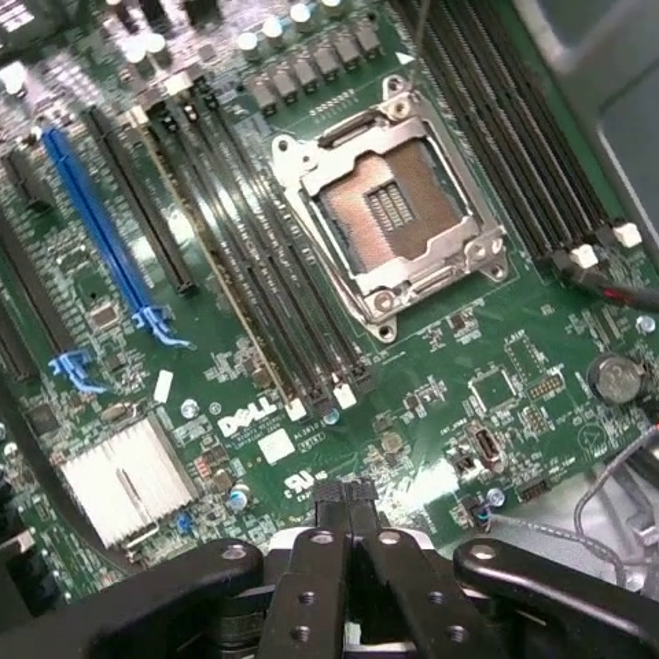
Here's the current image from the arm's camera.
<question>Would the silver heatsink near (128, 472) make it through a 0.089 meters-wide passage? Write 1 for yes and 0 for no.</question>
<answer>1</answer>
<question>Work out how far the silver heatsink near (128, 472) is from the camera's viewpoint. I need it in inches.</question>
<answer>9.1</answer>
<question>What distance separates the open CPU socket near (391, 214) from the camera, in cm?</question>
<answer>23.9</answer>
